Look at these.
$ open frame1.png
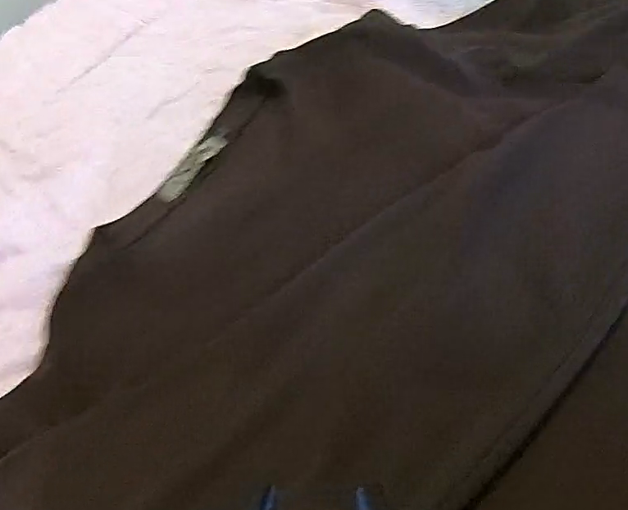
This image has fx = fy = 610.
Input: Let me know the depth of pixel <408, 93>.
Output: approx. 372 mm
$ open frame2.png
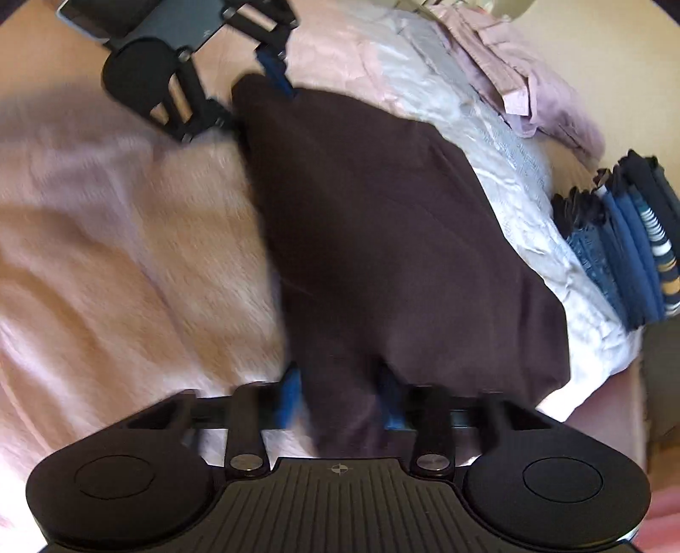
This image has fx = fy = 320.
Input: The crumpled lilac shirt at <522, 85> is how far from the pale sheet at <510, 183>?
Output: approx. 476 mm
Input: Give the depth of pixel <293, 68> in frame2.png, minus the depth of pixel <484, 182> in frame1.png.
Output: 54 mm
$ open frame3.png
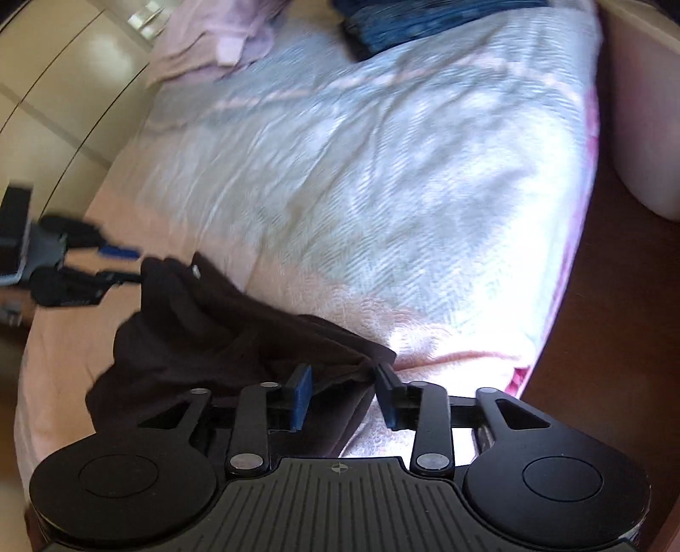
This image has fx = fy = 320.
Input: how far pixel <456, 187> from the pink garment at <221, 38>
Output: approx. 749 mm
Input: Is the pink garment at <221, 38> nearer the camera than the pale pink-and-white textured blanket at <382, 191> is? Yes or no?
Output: no
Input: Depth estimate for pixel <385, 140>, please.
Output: approx. 297 mm
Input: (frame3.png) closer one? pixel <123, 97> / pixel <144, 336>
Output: pixel <144, 336>
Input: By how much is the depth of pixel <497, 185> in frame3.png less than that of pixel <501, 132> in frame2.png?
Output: 429 mm
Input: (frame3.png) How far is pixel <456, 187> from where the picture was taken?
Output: approx. 242 mm
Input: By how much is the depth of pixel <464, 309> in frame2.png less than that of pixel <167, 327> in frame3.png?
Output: 49 mm
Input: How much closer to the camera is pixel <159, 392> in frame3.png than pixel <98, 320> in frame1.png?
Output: 92 mm
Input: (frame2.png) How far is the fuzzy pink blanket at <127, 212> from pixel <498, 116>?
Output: approx. 902 mm
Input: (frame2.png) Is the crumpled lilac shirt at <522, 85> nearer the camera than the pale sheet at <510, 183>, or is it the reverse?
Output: the pale sheet
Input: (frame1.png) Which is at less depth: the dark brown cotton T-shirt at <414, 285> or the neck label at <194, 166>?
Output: the dark brown cotton T-shirt
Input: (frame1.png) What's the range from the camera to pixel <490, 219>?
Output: approx. 279 mm
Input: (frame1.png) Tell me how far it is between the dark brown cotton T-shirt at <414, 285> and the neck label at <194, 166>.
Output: approx. 192 mm
